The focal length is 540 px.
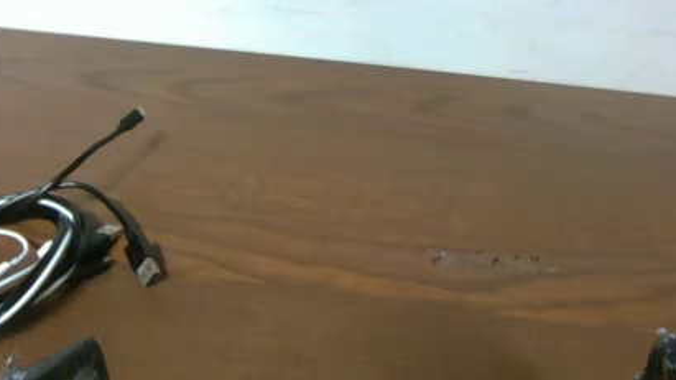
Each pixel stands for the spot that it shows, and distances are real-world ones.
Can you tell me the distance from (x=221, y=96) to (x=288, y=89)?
6.5 cm

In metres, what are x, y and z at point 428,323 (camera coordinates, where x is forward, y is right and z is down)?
(0.292, 0.050, 0.074)

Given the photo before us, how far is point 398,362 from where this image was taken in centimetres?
27.0

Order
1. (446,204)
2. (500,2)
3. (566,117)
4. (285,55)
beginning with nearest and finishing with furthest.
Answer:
1. (446,204)
2. (566,117)
3. (500,2)
4. (285,55)

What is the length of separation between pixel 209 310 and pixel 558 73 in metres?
0.45

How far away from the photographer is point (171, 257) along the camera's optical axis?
0.33 metres

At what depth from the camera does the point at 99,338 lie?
11.06 inches

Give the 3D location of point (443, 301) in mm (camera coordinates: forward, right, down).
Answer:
(304, 61, 65)

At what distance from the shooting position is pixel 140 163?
1.369 feet

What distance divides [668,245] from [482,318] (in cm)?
15.6

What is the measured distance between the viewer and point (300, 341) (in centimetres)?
28.1

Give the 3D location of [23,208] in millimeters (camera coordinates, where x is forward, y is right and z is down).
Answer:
(347, -199, 12)

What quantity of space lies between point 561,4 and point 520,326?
37.3 cm

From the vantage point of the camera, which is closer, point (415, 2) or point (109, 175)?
point (109, 175)

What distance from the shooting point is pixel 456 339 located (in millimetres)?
282

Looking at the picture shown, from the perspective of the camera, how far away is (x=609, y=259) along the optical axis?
33.8 centimetres

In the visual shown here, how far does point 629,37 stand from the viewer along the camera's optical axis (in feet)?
1.74

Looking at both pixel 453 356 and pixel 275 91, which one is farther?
pixel 275 91

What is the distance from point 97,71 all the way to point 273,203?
291 mm

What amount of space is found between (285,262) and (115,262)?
0.10 metres

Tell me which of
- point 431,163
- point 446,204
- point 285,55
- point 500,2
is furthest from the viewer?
point 285,55

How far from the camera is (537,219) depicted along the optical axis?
0.37 metres

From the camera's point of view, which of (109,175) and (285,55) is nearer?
(109,175)
